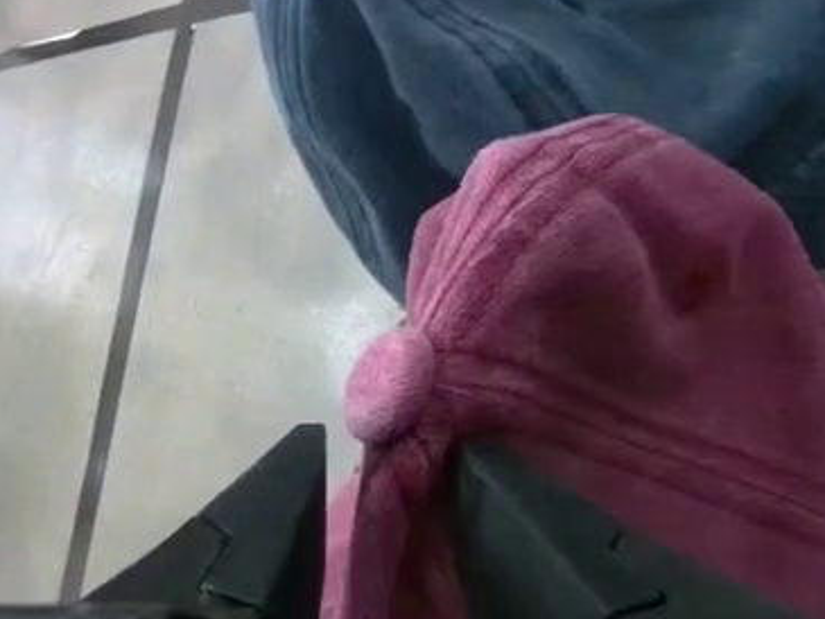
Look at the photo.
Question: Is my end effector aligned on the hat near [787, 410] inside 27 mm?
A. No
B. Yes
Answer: A

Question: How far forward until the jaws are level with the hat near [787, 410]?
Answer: 0.5 in

